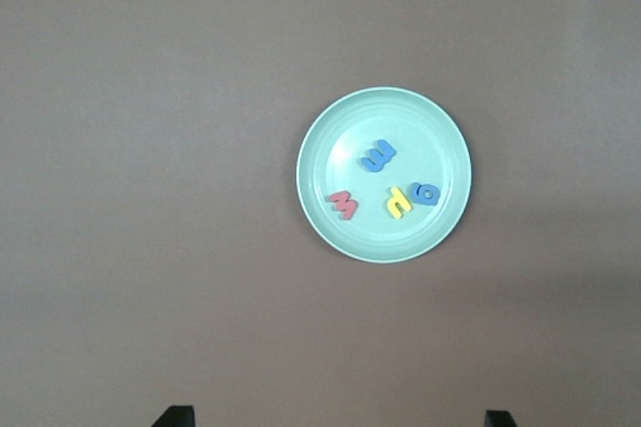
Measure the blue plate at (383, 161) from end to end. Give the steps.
Physical size ~ 19.8 cm
Opposite edges: (383, 88), (383, 261)
Size in pixels = 261 - 88 = 173 px
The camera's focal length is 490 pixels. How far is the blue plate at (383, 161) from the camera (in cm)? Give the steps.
Distance = focal length * physical size / size in pixels = 490 * 19.8 / 173 = 56.1 cm
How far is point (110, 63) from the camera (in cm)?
56.9
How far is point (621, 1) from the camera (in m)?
0.549
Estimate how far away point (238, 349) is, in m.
0.628
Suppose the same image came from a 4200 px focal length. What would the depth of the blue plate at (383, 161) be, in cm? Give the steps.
Distance = focal length * physical size / size in pixels = 4200 * 19.8 / 173 = 480.7 cm
